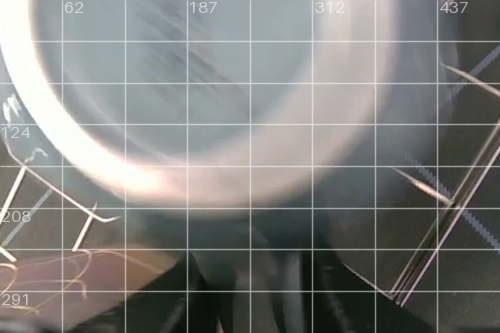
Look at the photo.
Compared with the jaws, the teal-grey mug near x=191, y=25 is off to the left.
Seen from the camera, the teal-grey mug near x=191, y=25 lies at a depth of 94 millimeters.
